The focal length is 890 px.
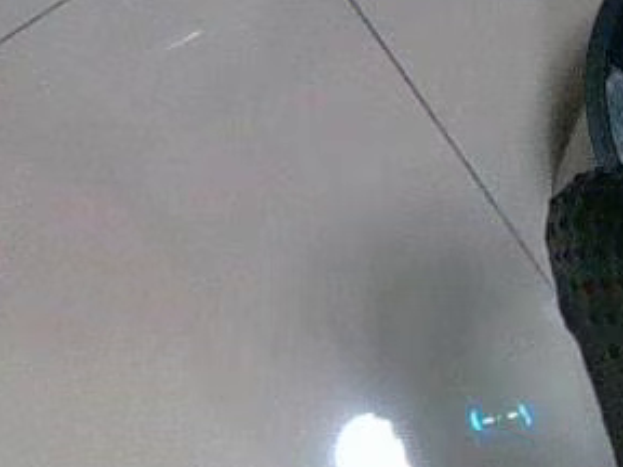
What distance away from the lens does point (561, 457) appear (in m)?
0.682

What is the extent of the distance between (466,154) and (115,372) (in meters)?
0.338

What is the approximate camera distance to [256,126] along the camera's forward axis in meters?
0.746

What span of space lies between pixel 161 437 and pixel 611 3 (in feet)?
1.558

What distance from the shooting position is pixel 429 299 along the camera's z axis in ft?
2.324

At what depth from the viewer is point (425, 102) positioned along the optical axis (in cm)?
73.1

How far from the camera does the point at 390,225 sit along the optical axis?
28.33 inches

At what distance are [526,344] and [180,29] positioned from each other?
0.389 m

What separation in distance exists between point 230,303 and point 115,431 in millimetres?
142

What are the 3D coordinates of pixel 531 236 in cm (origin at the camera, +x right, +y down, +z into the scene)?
(16.7, 0.1, 70.8)

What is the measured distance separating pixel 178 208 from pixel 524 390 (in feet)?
1.007

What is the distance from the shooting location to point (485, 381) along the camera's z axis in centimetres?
69.5

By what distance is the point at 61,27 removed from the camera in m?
0.780

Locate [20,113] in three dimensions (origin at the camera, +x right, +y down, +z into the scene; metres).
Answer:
(-0.267, -0.109, 0.774)

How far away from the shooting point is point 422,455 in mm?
693

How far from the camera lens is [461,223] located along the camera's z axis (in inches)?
28.09

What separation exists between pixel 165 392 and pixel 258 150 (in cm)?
21.5

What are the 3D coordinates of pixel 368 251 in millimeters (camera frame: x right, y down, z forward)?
(44, 14, 719)
